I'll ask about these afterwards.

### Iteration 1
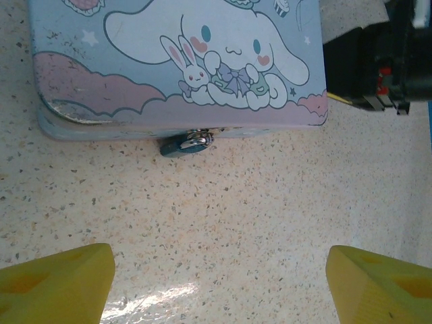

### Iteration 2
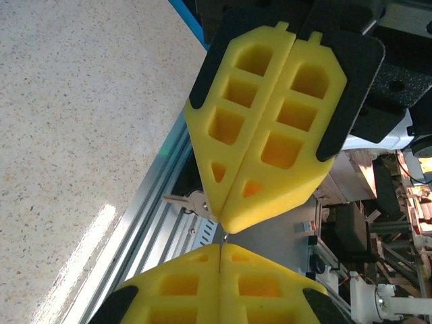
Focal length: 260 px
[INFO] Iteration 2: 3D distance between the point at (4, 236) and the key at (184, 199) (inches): 9

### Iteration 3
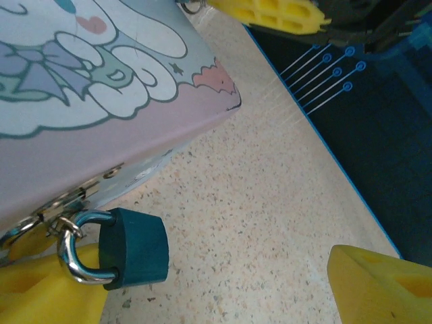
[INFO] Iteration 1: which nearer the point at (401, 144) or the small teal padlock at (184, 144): small teal padlock at (184, 144)
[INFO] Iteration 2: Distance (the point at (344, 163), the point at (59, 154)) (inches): 26
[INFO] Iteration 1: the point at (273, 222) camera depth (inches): 10
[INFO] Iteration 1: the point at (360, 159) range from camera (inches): 14
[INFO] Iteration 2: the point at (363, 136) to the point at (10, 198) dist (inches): 13
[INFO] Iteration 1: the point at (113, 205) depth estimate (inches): 7
